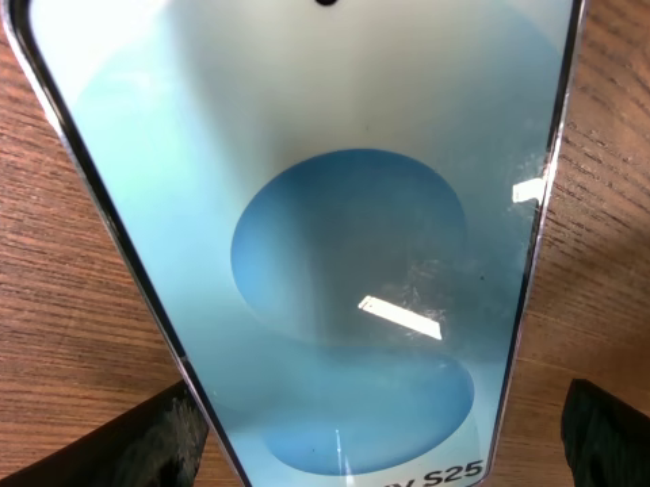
What planar nudge makes the fingers point straight at the phone? Report lengths in millimetres. No need to be exact. Reply in plain English.
Answer:
11 millimetres left and 57 millimetres up should do it.
Distance of the phone from the lens? Report lengths in millimetres. No need to be exact. Reply in plain English.
Answer:
I'd say 68 millimetres.
